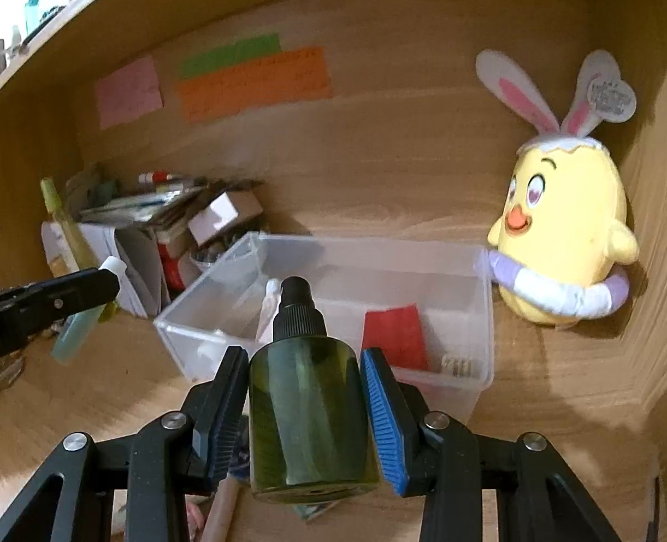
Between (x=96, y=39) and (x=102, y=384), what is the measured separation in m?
0.388

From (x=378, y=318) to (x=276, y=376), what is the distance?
0.239m

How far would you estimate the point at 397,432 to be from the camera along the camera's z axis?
0.248 feet

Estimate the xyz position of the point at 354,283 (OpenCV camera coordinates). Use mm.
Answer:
(22, 13, 361)

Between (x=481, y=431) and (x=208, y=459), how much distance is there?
22.0 centimetres

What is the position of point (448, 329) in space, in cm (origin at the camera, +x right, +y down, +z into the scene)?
(11.3, 5.6, 31.4)

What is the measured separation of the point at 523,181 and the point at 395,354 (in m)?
0.192

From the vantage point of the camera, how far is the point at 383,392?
9.3 centimetres

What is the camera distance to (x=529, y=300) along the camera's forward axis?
23.7 cm

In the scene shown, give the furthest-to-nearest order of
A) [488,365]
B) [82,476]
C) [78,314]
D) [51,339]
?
[51,339] → [488,365] → [78,314] → [82,476]

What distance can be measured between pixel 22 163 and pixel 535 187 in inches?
26.93

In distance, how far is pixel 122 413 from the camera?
259 millimetres

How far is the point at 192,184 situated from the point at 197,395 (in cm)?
39.6

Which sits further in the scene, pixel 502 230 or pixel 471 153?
pixel 471 153

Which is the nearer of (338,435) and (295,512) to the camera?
(338,435)

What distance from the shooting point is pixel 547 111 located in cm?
25.8

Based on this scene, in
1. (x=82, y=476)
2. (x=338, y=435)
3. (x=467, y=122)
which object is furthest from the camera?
(x=467, y=122)

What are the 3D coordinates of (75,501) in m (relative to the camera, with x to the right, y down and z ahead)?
(-0.050, 0.046, 0.040)

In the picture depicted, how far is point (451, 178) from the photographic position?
370mm

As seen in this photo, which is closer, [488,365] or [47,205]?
[488,365]

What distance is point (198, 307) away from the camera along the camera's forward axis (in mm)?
297

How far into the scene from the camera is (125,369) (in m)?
0.314

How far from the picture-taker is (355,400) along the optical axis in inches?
3.97
